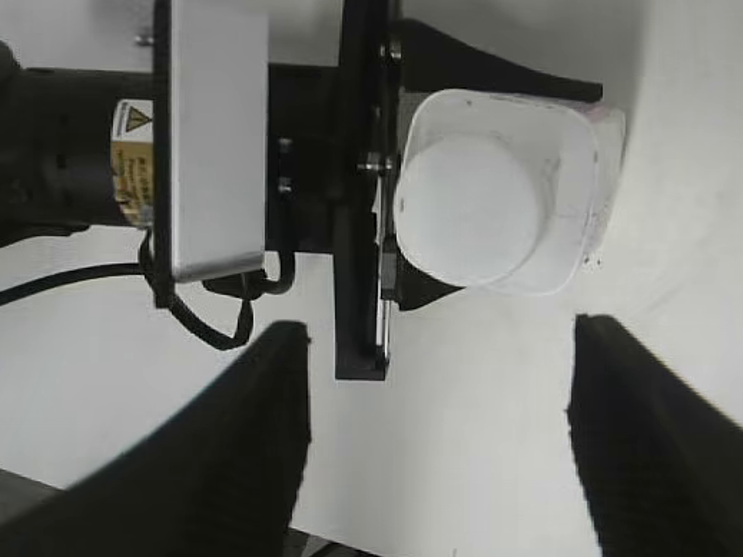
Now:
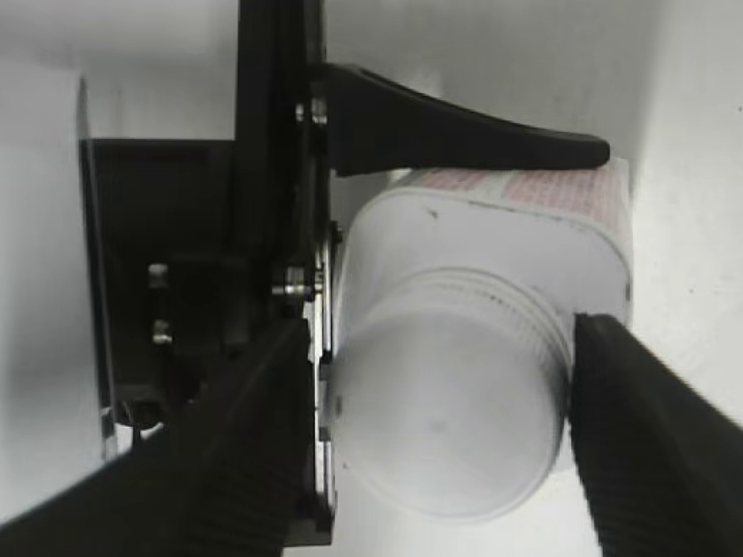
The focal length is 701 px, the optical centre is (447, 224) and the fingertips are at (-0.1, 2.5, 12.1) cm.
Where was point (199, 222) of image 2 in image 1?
[315, 115]
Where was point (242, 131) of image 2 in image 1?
[343, 61]
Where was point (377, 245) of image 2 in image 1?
[430, 123]
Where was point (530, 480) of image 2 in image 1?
[519, 254]
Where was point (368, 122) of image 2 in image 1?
[429, 54]
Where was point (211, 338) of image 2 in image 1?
[318, 192]
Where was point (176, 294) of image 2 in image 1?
[297, 156]
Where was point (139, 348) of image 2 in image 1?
[272, 195]
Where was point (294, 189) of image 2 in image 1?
[374, 109]
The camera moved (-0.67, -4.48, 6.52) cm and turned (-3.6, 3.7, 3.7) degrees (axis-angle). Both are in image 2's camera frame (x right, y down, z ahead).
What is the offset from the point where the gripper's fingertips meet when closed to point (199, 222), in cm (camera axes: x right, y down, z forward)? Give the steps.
In image 1: (315, 115)
Lens distortion: small
With the camera's turn undone = (315, 115) rotated by (3.6, -3.7, -3.7) degrees = (257, 78)
Shift in y = 78 - 222 = -144 px
Pixels from centre = 78 - 224 = -146 px
Depth = (focal length * move down - pixels from centre * move ahead) / shift = (701 * (-4.48) - (-146) * 6.52) / (-144) = (-3140.48 - (-951.92)) / (-144) = -2188.56 / (-144) = 15.2 cm
Right of the camera = (x - centre x) * depth / focal length = (199 - 447) * 15.2 / 701 = -5.4 cm
Down from the camera = (y - centre y) * depth / focal length = (222 - 224) * 15.2 / 701 = 0.0 cm
From the fingertips = (right, down, depth) - fingertips = (-5.4, 0.0, 15.2) - (-0.1, 2.5, 12.1) = (-5.3, -2.5, 3.1) cm
Between the fingers? no
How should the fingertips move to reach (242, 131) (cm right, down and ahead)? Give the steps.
In image 1: (343, 61)
Lens distortion: small
With the camera's turn undone = (343, 61) rotated by (3.6, -3.7, -3.7) degrees = (282, 20)
Shift in y = 20 - 131 = -111 px
Pixels from centre = 20 - 224 = -204 px
Depth = (focal length * move down - pixels from centre * move ahead) / shift = (701 * (-4.48) - (-204) * 6.52) / (-111) = (-3140.48 - (-1330.08)) / (-111) = -1810.4 / (-111) = 16.3 cm
Right of the camera = (x - centre x) * depth / focal length = (242 - 447) * 16.3 / 701 = -4.8 cm
Down from the camera = (y - centre y) * depth / focal length = (131 - 224) * 16.3 / 701 = -2.2 cm
From the fingertips = (right, down, depth) - fingertips = (-4.8, -2.2, 16.3) - (-0.1, 2.5, 12.1) = (-4.7, -4.7, 4.2) cm
Between the fingers? no
